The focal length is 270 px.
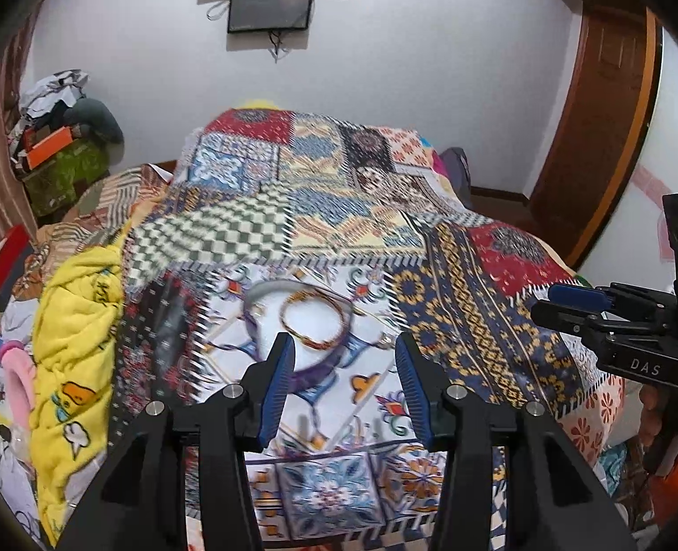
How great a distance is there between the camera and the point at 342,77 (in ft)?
3.851

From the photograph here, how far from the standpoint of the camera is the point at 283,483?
15.1 centimetres

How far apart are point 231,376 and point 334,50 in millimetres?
1501

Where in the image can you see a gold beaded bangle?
(313,318)

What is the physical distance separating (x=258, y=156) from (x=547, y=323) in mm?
669

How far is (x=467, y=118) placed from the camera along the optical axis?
1410 mm

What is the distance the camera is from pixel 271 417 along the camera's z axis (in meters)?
0.077

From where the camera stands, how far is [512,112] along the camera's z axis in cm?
136.7

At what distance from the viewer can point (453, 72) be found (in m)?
1.171

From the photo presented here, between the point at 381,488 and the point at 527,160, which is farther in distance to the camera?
the point at 527,160

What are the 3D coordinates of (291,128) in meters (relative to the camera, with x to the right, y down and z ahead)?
(-0.140, -0.423, 0.695)

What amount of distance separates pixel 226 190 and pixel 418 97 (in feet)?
4.444

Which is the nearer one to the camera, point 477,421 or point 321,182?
point 477,421

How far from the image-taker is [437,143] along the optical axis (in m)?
1.535

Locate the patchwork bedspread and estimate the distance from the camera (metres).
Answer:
(456, 273), 0.338 metres

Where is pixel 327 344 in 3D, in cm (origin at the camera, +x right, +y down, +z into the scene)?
(-1.0, 5.7, 22.1)

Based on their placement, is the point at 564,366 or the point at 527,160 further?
the point at 527,160

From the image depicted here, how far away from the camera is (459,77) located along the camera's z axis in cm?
119.2

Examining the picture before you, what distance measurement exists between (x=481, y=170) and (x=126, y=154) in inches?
95.49
